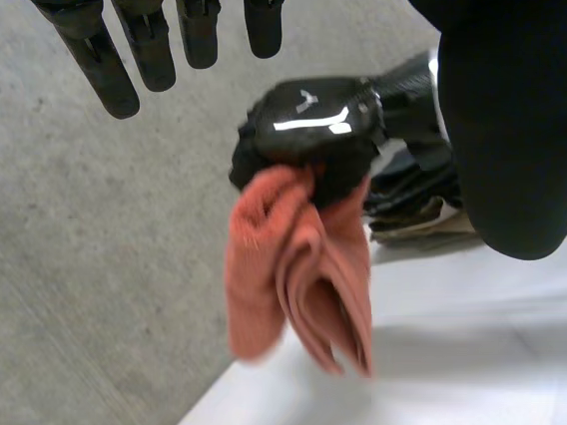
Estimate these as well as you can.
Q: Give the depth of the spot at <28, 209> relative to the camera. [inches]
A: 23.6 inches
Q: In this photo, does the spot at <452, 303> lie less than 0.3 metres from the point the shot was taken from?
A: Nope
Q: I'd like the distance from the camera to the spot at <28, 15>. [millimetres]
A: 670 millimetres
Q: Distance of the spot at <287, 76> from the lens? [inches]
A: 40.4 inches
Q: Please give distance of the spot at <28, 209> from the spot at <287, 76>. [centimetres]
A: 68.8 centimetres
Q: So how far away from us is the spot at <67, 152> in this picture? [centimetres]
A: 65.4 centimetres
